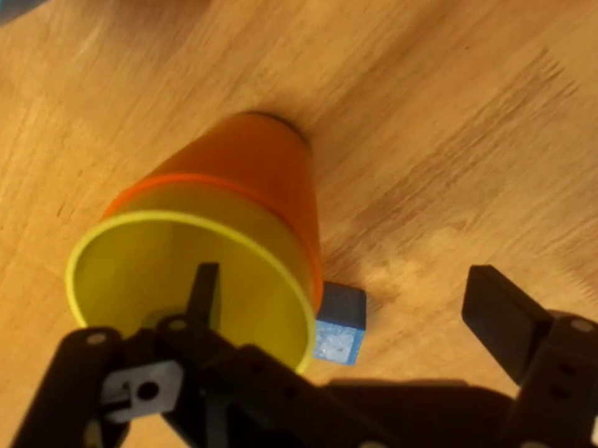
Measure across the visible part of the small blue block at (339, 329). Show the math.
Physical size: about 4.0 cm
Opposite edges: (332, 362), (349, 287)
Size in the image = sqrt((349 - 332)^2 + (362 - 287)^2) = 77 px
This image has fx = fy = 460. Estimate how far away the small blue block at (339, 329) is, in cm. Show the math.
Distance = focal length * physical size / size in the image = 460 * 4.0 / 77 = 23.9 cm
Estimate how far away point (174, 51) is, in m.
0.198
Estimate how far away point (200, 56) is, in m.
0.197
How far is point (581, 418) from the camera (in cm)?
7.7
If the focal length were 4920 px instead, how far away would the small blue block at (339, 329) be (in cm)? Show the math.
Distance = focal length * physical size / size in the image = 4920 * 4.0 / 77 = 255.6 cm
